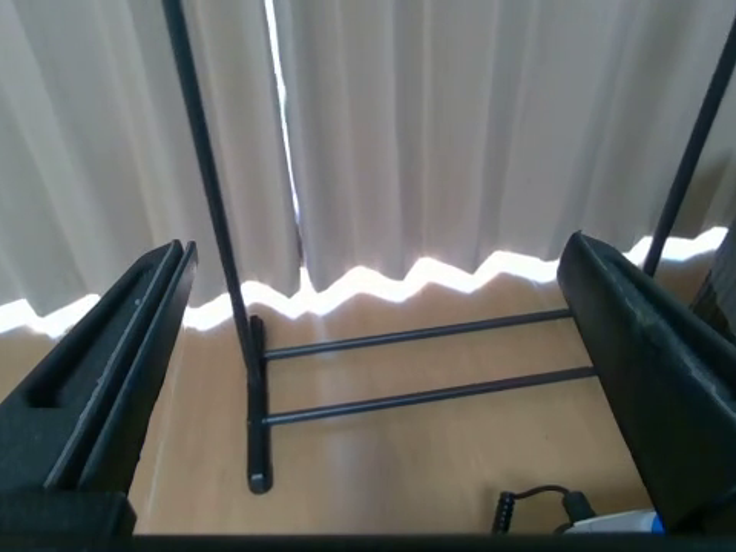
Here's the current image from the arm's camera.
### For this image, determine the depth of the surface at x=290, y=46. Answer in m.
0.834 m

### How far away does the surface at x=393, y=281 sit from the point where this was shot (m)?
1.182 m

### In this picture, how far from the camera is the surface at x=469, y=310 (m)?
1.133 m

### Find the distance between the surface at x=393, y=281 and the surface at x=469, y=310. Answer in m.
0.189 m

